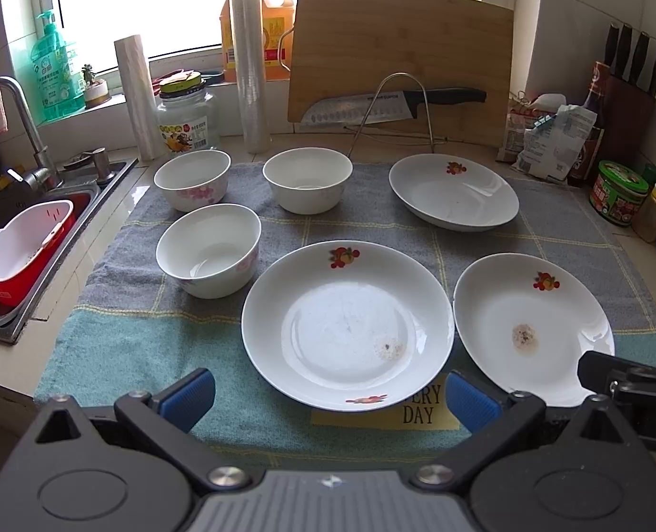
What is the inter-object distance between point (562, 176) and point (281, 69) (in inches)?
20.62

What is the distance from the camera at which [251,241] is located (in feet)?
1.181

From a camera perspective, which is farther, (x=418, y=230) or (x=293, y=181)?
(x=293, y=181)

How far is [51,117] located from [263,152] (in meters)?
0.579

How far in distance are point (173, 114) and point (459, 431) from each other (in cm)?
58.3

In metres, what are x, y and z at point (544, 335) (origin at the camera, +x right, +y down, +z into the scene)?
(0.216, 0.067, 0.301)

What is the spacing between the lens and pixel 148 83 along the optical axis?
1.667 ft

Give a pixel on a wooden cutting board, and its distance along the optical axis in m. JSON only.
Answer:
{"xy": [402, 59], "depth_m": 0.477}

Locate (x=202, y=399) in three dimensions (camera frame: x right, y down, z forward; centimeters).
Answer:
(-4.8, 5.1, 12.3)

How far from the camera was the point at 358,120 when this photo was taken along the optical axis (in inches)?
20.61

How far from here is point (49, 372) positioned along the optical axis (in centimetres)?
27.3

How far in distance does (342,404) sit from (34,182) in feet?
2.298

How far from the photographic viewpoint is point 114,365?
11.36 inches

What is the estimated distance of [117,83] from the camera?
0.649 meters

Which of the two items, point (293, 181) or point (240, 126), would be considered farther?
point (240, 126)

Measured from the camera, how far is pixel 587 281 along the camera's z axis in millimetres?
362

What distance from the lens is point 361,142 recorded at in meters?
0.602

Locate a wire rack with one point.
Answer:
(429, 120)

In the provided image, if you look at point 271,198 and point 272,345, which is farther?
point 271,198
